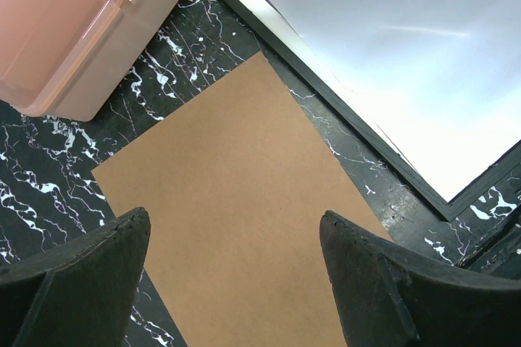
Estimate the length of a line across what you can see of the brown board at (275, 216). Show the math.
True size ≈ 30.0 cm
Edge pixels: (161, 296), (343, 170)
Size in pixels = √((343 - 161)² + (296 - 170)²) = 221 px
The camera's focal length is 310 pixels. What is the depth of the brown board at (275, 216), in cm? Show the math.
Depth = focal length · true size / size in pixels = 310 · 30.0 / 221 = 42.1 cm
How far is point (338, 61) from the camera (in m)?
0.41
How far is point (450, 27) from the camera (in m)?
0.39
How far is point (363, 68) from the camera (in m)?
0.41
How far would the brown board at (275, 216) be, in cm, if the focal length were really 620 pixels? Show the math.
Depth = focal length · true size / size in pixels = 620 · 30.0 / 221 = 84.2 cm
